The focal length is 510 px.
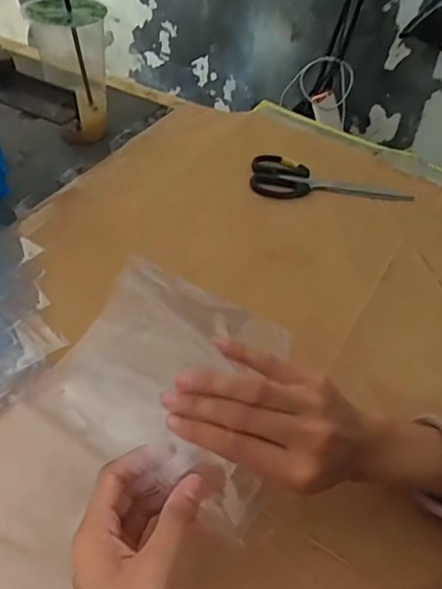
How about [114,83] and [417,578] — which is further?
[114,83]

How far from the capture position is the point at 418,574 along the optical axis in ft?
1.084

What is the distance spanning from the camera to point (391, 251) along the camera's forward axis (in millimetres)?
562

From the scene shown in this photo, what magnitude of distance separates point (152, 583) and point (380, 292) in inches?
15.09

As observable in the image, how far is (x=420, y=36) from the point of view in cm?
91.8

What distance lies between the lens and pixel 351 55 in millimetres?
997

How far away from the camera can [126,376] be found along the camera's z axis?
392 millimetres

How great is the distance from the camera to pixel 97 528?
10.36 inches

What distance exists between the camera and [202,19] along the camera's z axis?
1.150m

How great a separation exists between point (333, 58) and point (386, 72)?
11.2 cm

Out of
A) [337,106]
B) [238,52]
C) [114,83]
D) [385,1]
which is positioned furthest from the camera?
[238,52]

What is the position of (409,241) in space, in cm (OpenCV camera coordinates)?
(20.8, -5.9, 56.4)

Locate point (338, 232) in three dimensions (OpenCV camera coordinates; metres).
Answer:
(0.132, -0.069, 0.572)

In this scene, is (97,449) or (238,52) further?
(238,52)

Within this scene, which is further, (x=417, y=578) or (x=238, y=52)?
(x=238, y=52)

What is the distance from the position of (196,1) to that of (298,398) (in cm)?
110.5

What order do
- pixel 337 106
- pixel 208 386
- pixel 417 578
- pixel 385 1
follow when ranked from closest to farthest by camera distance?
1. pixel 208 386
2. pixel 417 578
3. pixel 385 1
4. pixel 337 106

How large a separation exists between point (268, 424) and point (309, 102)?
2.972 ft

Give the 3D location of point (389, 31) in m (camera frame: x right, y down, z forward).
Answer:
(0.320, -0.500, 0.970)

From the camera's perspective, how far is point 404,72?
38.65 inches

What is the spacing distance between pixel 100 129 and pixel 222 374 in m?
0.483

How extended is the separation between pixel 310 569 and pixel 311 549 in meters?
0.012

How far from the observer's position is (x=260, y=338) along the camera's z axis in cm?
37.1
